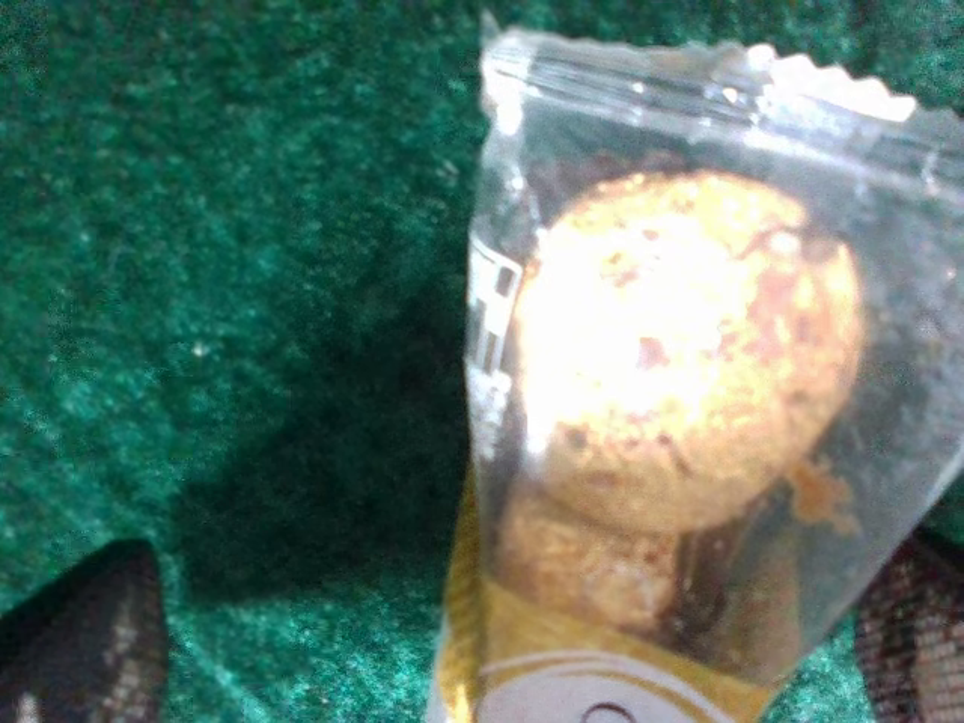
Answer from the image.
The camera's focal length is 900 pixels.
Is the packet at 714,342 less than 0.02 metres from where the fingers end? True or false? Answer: false
